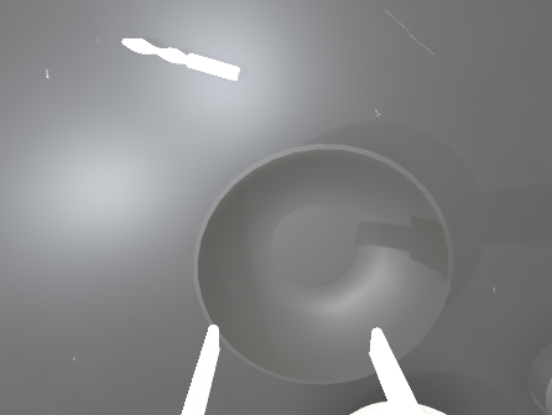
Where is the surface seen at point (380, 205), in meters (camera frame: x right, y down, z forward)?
(0.074, -0.003, 0.217)

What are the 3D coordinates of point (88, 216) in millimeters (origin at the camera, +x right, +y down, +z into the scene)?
(-146, 5, 236)

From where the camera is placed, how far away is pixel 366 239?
0.771 ft

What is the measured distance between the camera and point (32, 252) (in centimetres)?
24.5

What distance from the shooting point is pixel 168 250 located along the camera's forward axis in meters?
0.244

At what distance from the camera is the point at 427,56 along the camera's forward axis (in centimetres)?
20.4

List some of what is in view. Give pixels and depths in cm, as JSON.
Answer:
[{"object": "bowl", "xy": [322, 263], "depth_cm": 24.1}]

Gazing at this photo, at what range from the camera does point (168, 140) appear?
221 millimetres

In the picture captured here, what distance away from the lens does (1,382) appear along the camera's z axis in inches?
10.93

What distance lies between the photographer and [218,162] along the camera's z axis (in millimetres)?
225

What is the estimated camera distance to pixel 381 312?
0.232 m
